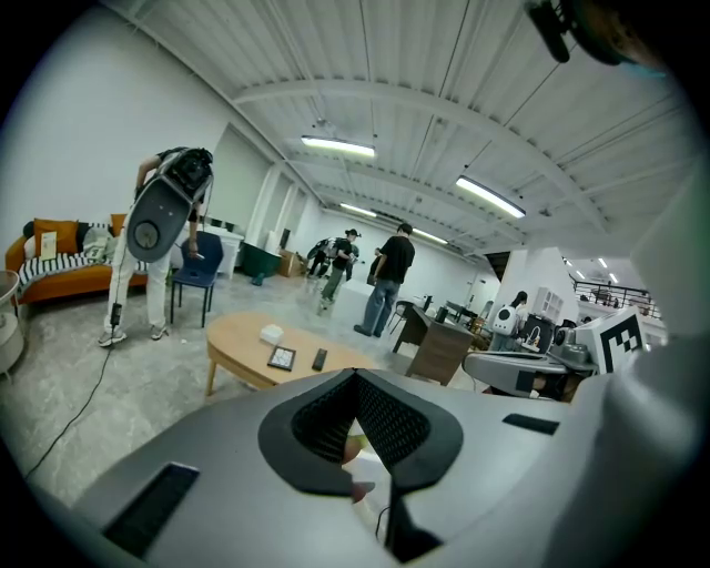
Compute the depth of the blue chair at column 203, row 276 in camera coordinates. About 1.28 m.
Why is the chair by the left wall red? It's blue, not red.
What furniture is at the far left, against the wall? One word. Sofa
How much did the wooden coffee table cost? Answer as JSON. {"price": null, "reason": "The photo doesn't show what the table cost."}
